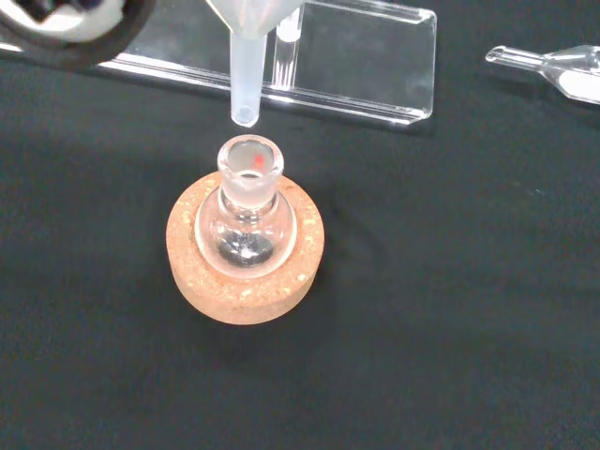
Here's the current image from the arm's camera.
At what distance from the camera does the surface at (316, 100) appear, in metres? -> The camera is 0.365 m from the surface at (316, 100).
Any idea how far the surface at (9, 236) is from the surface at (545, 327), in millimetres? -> Approximately 287 mm.
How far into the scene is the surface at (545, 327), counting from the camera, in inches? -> The surface at (545, 327) sits about 12.3 in away.
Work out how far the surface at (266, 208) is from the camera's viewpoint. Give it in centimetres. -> That's 25.9 cm.
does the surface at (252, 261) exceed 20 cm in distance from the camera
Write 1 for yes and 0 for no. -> 1
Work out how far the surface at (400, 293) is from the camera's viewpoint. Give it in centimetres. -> The surface at (400, 293) sits about 31.1 cm away.
